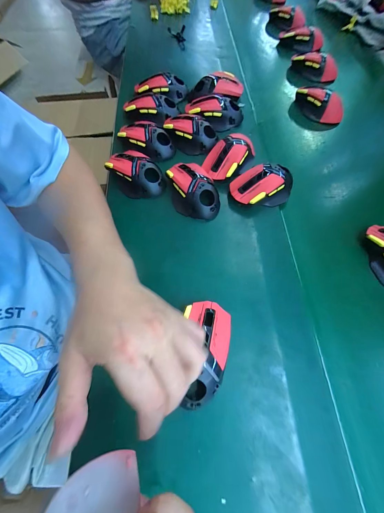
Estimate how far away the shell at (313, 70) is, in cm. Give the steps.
Opposite edges: (290, 64), (337, 70)
Actual size: about 12.2 cm
Size in the image = sqrt((337 - 290)^2 + (70 - 64)^2) = 47 px
Focal length: about 210 px
Distance from the camera = focal length * actual size / size in the image = 210 * 12.2 / 47 = 54.5 cm
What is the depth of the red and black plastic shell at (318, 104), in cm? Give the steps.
Opposite edges: (294, 103), (342, 103)
Actual size: about 10.7 cm
Size in the image = 342 - 294 = 48 px
Distance from the camera = focal length * actual size / size in the image = 210 * 10.7 / 48 = 46.8 cm
